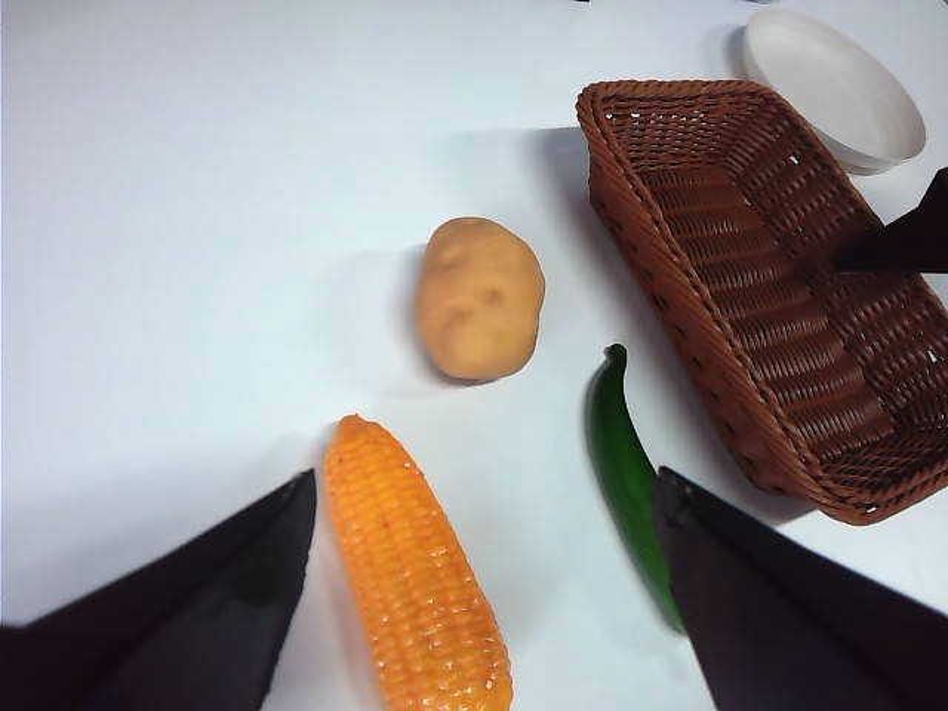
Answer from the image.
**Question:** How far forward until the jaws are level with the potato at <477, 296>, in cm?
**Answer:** 18.2 centimeters

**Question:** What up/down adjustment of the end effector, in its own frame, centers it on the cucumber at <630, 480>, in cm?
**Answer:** Down: 10.1 centimeters

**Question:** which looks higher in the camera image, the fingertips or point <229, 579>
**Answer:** The fingertips

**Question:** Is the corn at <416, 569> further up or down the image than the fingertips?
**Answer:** Down

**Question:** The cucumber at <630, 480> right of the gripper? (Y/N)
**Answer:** Y

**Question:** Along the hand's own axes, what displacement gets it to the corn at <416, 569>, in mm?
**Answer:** Left: 24 millimeters, down: 84 millimeters, forward: 84 millimeters

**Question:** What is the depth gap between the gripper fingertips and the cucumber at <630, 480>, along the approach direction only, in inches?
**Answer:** 6.8 inches

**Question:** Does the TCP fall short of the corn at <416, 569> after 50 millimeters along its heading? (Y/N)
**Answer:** Y

